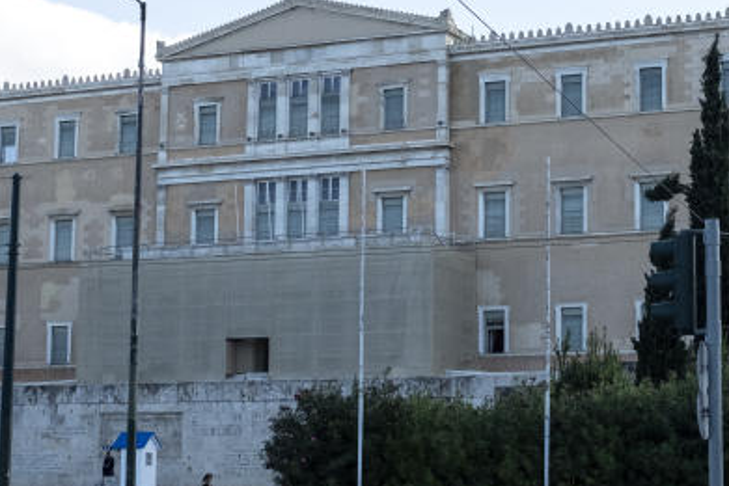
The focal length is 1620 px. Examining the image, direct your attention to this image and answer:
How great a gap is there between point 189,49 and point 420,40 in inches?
408

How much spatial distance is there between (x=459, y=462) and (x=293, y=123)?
3546 centimetres

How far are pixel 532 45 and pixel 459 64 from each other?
3.16 m

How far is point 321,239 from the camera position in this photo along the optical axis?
6349 centimetres

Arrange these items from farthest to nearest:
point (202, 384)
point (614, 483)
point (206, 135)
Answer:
point (206, 135), point (202, 384), point (614, 483)

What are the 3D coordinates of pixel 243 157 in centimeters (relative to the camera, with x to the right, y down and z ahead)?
(-498, -353, 6720)

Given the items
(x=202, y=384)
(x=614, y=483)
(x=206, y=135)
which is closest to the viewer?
(x=614, y=483)

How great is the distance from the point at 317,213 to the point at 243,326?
5545 millimetres

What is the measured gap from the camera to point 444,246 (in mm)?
62394

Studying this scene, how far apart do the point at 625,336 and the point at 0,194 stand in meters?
29.7

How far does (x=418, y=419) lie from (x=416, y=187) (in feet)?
104

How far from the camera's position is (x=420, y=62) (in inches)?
2552

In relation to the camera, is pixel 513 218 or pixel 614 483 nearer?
pixel 614 483

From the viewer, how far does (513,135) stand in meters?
63.7

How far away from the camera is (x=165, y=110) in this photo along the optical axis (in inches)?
2741

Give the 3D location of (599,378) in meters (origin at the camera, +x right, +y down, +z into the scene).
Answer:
(5.08, 2.94, 34.88)

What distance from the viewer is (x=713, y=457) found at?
45.9 ft

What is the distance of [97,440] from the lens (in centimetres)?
5771

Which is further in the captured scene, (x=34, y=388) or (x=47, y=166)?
(x=47, y=166)

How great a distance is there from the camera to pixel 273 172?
66703mm

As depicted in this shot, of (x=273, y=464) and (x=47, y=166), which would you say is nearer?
(x=273, y=464)

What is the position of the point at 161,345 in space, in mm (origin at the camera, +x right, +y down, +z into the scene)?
(-8315, 4206, 66702)

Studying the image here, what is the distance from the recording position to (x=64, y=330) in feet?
234
